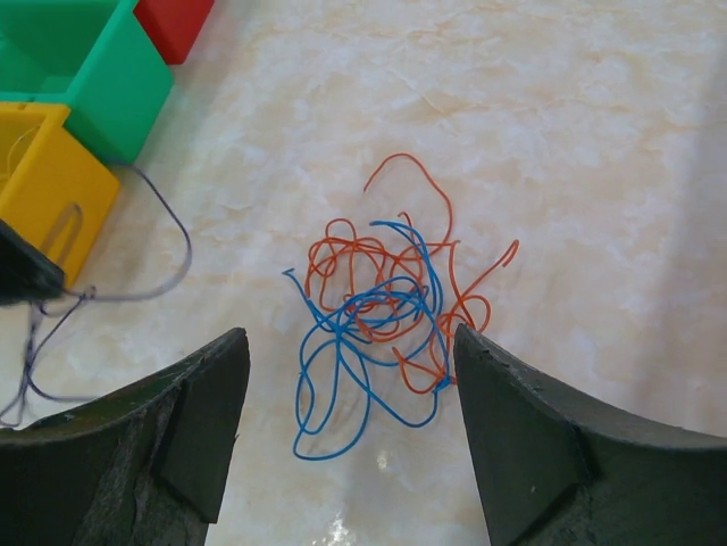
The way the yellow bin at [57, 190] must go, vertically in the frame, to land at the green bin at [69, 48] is up.
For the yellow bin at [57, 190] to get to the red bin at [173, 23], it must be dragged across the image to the right.
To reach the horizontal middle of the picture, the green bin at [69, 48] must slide right.
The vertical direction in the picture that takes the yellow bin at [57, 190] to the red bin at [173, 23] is up.
